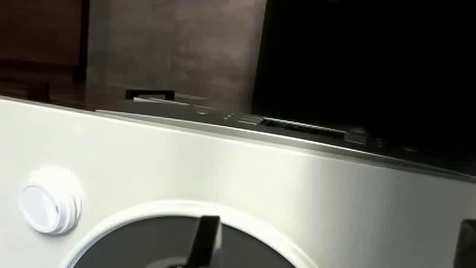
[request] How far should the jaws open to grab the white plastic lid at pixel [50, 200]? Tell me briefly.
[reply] The white plastic lid at pixel [50, 200]: about 87 millimeters.
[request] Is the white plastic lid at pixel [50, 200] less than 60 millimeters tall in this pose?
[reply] yes
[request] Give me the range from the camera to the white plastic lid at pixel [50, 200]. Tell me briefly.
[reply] Looks like 591 millimeters.
